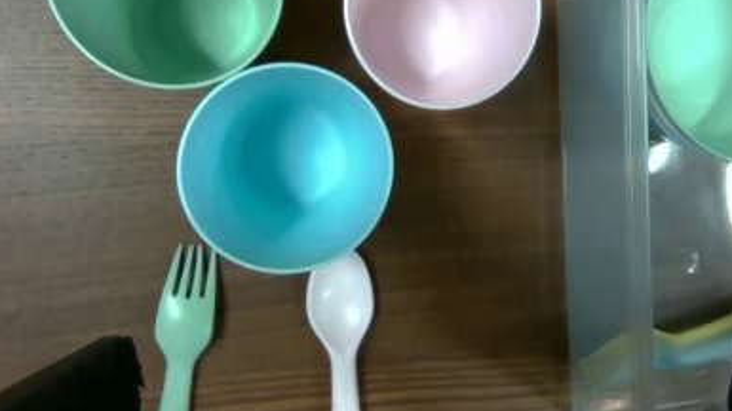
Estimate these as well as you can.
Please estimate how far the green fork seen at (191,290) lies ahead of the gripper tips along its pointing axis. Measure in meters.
approx. 0.163 m
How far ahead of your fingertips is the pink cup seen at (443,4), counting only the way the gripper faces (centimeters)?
approx. 24.1 cm
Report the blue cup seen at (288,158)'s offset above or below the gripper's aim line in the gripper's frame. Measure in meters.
down by 0.064 m
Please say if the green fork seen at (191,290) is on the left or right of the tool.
left
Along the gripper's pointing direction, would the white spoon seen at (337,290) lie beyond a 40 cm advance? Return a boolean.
false
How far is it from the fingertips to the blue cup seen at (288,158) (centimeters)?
approx. 21.9 cm
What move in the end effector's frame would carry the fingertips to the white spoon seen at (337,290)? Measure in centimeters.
left by 5.0 cm, then down by 12.5 cm, then forward by 17.3 cm
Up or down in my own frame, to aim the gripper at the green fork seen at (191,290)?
down
